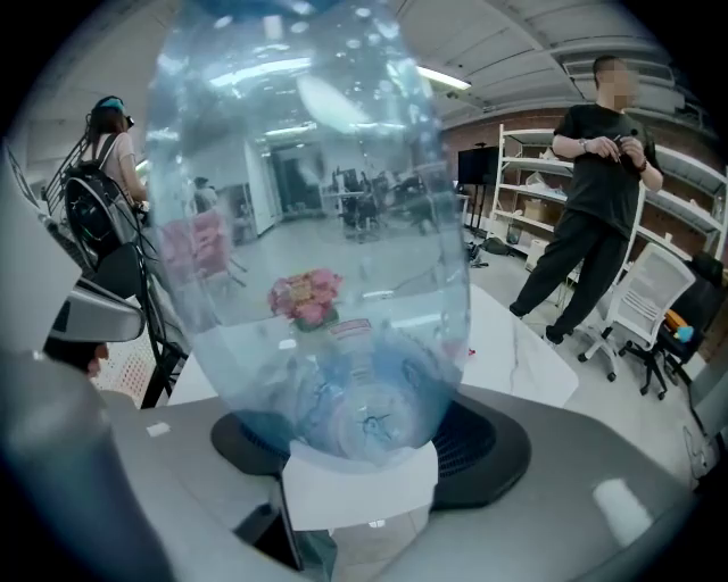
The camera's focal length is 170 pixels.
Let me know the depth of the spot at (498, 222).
236.1 cm
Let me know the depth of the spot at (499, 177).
191.2 cm
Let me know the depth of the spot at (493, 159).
209.6 cm
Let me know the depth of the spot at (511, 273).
163.3 cm
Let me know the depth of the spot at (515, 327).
41.0 cm
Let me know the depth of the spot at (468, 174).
270.0 cm
